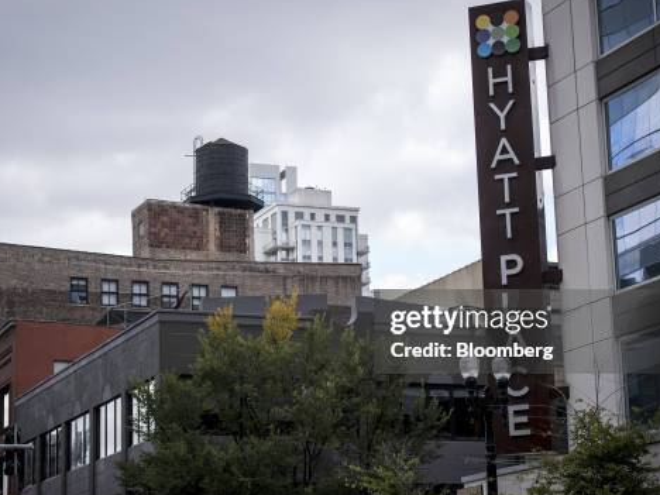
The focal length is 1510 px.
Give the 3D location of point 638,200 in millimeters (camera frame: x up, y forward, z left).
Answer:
(1079, 35130, -7136)

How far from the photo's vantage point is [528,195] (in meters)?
38.0

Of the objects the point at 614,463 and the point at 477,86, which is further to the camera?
the point at 477,86

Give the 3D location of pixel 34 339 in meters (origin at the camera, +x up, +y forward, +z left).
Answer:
(-4.29, 70.31, 13.81)

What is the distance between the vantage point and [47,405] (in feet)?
207

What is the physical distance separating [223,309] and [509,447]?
1314 centimetres

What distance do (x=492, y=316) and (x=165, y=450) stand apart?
35.0 ft

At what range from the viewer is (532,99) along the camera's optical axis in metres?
38.7

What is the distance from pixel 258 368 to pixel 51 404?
845 inches

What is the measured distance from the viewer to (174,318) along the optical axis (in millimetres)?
51104

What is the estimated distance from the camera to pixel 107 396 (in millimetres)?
55285

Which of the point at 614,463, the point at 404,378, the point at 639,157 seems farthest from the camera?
the point at 404,378

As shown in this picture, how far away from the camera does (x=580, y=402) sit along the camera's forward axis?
117 ft

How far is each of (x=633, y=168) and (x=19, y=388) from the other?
40814mm

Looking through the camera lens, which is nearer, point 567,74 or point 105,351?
point 567,74

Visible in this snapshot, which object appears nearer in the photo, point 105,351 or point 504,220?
point 504,220

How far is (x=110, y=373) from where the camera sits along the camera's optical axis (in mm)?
55156

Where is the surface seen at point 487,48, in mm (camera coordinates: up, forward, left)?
(5183, 39403, -4097)

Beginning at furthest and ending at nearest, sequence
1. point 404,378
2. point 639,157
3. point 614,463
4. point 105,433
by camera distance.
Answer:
1. point 105,433
2. point 404,378
3. point 639,157
4. point 614,463

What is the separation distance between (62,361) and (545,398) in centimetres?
3781

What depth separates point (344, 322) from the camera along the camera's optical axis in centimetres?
5981

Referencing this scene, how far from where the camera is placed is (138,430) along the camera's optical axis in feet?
146

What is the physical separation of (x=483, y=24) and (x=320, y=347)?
35.4ft
